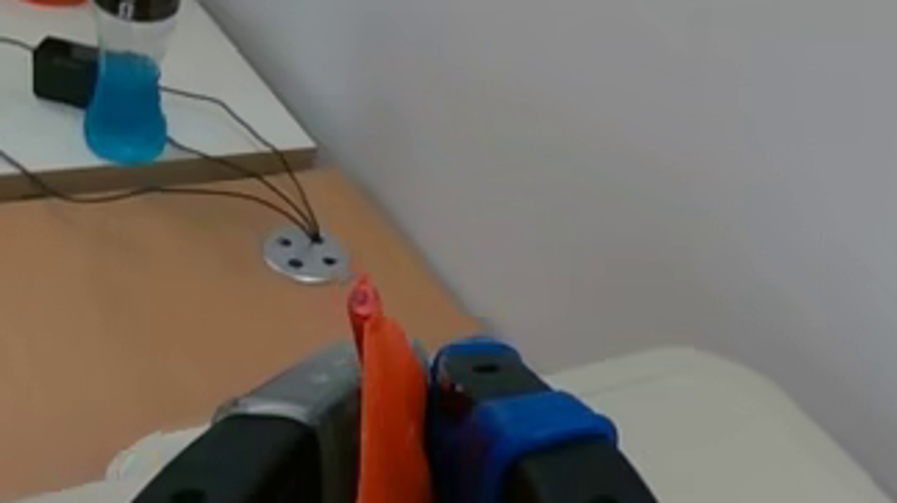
Based on the photo, the length of the blue solution at (123, 118) is estimated at 4 in.
In the real scene, the metal plate at (298, 257) and the blue solution at (123, 118) are separated by 8 in, point to point.
